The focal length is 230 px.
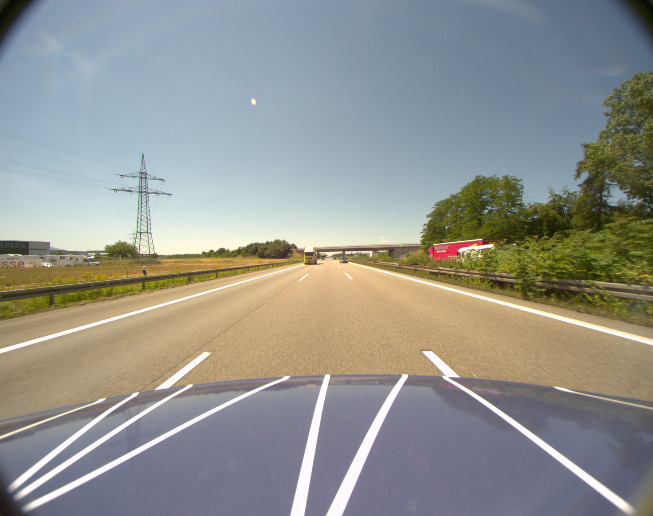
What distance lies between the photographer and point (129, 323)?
6349 mm

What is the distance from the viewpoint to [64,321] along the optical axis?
22.0 feet

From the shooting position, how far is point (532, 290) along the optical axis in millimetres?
7595

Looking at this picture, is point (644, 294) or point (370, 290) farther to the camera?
point (370, 290)

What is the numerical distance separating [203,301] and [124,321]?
266 cm

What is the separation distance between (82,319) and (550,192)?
63.2 metres

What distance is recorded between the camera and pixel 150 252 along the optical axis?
76.2 m

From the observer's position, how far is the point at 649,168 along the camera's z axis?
93.7 ft

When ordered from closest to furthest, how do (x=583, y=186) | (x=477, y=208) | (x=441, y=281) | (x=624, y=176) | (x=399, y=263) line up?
(x=441, y=281) → (x=399, y=263) → (x=624, y=176) → (x=583, y=186) → (x=477, y=208)

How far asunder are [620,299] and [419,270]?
11540 mm

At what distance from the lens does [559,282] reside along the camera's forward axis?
21.5 feet

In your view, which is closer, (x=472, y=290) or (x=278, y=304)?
(x=278, y=304)

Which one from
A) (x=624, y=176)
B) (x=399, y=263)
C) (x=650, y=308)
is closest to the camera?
(x=650, y=308)

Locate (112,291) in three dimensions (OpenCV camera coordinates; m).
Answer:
(-11.44, 1.64, 12.16)

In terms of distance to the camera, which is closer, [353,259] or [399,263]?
[399,263]

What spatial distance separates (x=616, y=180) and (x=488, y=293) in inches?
1713

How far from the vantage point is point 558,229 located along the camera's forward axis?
4303 cm

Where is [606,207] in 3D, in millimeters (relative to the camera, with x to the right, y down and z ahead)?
(43486, -8237, 35770)

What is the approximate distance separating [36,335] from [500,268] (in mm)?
14714

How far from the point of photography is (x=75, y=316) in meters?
7.42

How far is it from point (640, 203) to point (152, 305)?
6080 centimetres

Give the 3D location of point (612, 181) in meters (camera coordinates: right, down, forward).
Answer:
(40.52, -11.18, 32.62)

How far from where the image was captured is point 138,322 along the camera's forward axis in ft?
21.0
